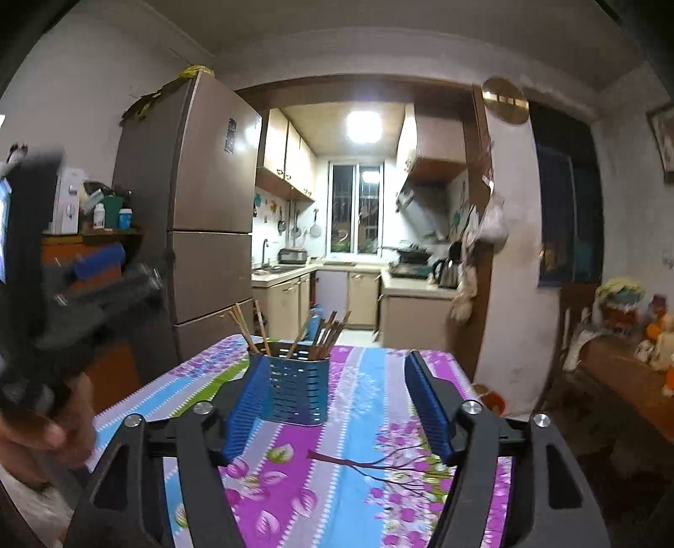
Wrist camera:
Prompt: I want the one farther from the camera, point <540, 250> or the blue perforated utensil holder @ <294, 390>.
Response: point <540, 250>

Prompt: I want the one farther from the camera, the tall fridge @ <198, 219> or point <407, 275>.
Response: point <407, 275>

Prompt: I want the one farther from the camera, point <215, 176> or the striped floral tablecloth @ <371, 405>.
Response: point <215, 176>

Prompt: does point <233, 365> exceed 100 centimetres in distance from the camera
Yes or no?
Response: no

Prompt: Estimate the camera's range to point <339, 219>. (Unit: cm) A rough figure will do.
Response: 364 centimetres

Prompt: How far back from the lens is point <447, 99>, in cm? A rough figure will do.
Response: 128 centimetres

